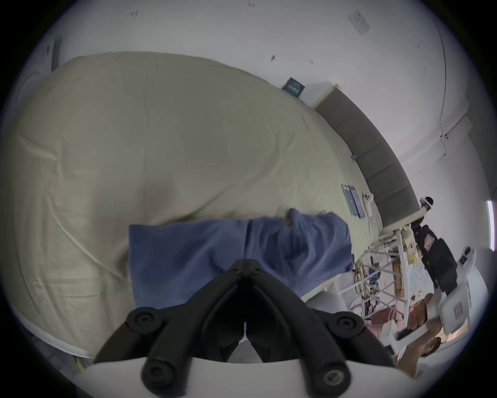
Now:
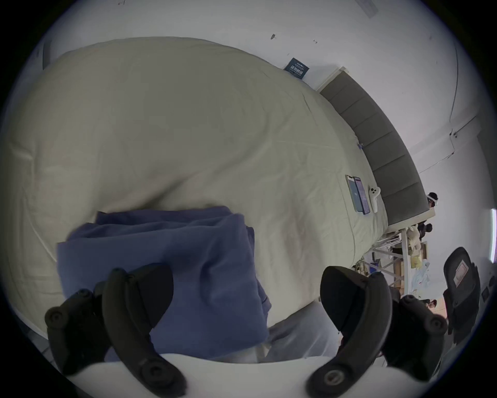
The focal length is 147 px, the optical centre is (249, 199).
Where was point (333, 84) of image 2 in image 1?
[327, 101]
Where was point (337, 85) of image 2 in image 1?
[331, 102]
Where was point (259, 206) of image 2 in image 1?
[279, 211]
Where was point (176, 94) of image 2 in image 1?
[205, 117]
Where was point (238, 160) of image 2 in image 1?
[261, 176]
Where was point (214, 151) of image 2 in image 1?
[244, 168]
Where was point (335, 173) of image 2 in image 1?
[333, 184]
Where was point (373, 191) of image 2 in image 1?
[367, 197]
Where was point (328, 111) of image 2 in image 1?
[323, 127]
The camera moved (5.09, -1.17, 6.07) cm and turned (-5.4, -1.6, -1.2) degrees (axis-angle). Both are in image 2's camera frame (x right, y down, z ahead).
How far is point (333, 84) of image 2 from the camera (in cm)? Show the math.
Same point in image 1: (327, 101)
Lens distortion: too large to triangulate
Depth ≈ 77.1 cm
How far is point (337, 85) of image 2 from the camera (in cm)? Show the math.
Same point in image 1: (331, 102)
Lens distortion: too large to triangulate
Depth ≈ 74.5 cm
